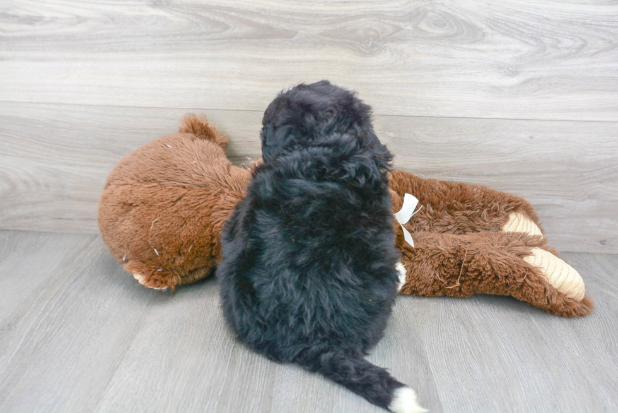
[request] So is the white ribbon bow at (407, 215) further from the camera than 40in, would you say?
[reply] Nope
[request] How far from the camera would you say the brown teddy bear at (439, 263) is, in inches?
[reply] 23.7
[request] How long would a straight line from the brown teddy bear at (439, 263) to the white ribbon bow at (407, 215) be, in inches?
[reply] 2.7
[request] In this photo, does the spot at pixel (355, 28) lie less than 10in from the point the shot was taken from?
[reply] Nope
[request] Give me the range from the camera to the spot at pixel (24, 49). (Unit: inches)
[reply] 26.7
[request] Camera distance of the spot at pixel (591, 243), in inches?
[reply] 28.9
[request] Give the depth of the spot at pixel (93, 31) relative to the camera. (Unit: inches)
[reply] 26.1
